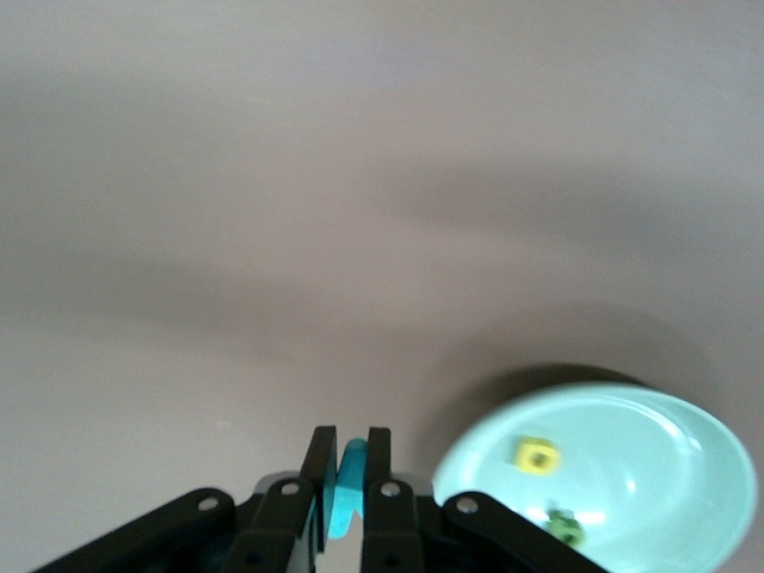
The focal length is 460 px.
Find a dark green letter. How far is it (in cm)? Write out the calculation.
Pixel: (564, 525)
Opposite edges: (548, 513), (582, 539)
Apparent size = sqrt((582 - 548)**2 + (539 - 513)**2) = 43 px
Real size ~ 3.1 cm
Depth = focal length * real size / apparent size = 460 * 3.1 / 43 = 33.2 cm
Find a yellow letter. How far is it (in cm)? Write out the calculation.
Pixel: (535, 454)
Opposite edges: (516, 453), (559, 460)
Apparent size = sqrt((559 - 516)**2 + (460 - 453)**2) = 44 px
Real size ~ 2.8 cm
Depth = focal length * real size / apparent size = 460 * 2.8 / 44 = 29.3 cm
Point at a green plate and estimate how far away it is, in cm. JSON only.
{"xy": [645, 443], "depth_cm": 28.8}
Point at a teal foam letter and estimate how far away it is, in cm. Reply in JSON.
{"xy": [347, 487], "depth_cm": 14.7}
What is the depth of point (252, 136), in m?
0.236
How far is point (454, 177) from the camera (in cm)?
23.9
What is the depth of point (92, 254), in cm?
26.6
